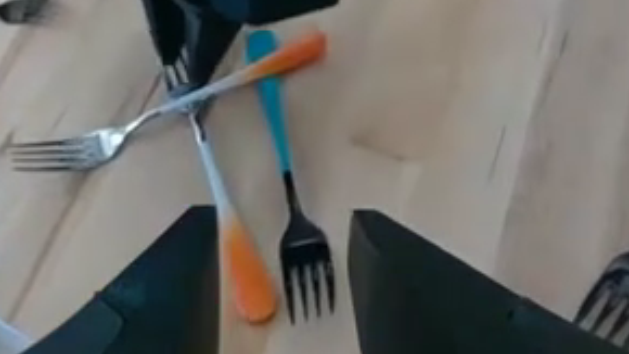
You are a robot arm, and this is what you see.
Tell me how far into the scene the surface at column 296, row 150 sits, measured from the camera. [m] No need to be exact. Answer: Looks like 0.40 m.
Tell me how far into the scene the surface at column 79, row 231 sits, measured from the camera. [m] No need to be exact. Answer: Looks like 0.40 m.
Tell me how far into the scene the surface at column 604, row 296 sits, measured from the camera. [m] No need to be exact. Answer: Looks like 0.34 m.
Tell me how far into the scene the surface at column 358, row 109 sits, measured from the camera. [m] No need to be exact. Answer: Looks like 0.41 m.
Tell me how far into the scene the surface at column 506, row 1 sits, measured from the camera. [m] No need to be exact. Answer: Looks like 0.43 m.
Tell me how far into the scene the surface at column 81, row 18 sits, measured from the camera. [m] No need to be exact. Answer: Looks like 0.49 m.
